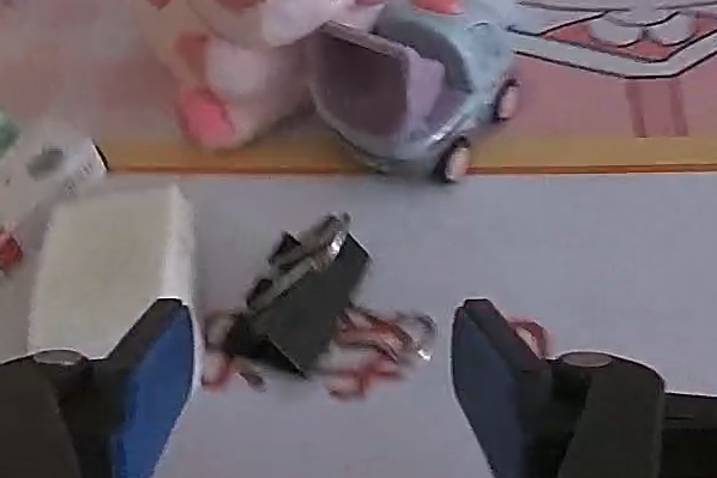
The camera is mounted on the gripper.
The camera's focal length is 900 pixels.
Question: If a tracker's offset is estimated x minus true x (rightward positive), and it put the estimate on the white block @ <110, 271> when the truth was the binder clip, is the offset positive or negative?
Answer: negative

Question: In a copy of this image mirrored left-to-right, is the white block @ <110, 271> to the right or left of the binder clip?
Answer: right

